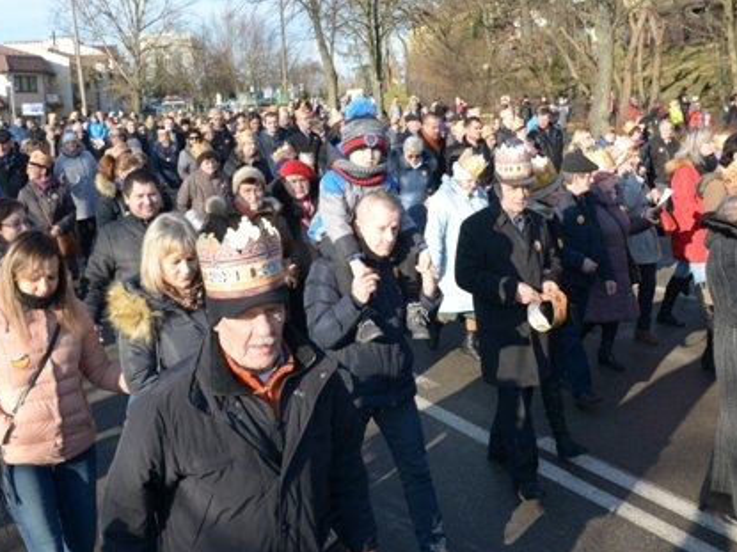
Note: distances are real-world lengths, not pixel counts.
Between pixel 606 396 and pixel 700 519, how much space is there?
72.6 inches

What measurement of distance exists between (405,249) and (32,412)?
5.96ft

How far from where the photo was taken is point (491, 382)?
4564 mm

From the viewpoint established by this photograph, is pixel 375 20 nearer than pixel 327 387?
No

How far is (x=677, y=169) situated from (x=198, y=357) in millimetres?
6363

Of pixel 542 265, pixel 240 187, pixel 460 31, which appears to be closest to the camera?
pixel 542 265

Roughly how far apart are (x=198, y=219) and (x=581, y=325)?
315cm

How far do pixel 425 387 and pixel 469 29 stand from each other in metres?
30.9

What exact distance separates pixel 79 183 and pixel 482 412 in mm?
6972

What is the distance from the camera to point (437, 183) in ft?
43.4

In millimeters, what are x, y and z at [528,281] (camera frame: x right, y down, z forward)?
(853, 28, 4474)

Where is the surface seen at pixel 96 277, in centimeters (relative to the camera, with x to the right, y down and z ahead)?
(-146, 1, 444)

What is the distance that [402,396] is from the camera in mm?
3887

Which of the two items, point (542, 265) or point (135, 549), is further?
point (542, 265)

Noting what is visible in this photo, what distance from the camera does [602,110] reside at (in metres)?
18.8

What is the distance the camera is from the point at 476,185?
276 inches

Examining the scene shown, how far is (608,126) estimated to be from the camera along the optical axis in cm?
1897

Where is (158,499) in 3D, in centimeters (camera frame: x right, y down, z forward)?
(-60, 64, 239)

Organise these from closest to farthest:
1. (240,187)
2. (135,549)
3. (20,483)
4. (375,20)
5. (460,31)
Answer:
(135,549), (20,483), (240,187), (375,20), (460,31)

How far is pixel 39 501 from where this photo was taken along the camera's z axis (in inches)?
130

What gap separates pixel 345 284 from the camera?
372cm

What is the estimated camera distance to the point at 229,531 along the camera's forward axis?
2.32 meters
